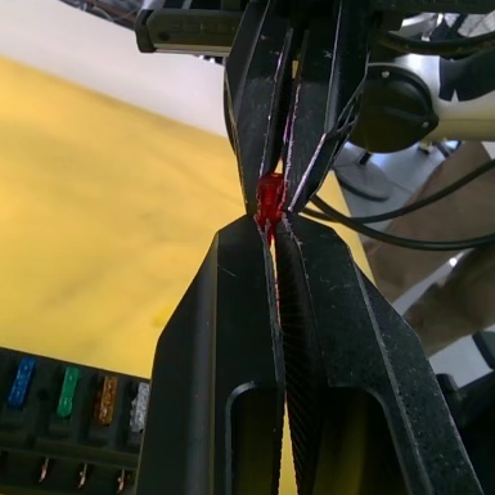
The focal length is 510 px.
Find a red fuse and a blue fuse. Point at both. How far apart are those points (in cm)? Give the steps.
Red fuse: pixel (271, 184), depth ≈ 9.6 cm
Blue fuse: pixel (17, 396), depth ≈ 18.5 cm
Offset in the image plane ≈ 11.4 cm
Depth offset = 18.5 − 9.6 = 8.9 cm
Straight-line distance = √(offset in the image plane² + depth offset²) = √(11.4² + 8.9²) = 14.5 cm
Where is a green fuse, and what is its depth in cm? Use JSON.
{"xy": [71, 374], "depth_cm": 20.1}
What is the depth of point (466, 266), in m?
0.948
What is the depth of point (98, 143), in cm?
39.2
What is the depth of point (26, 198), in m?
0.313
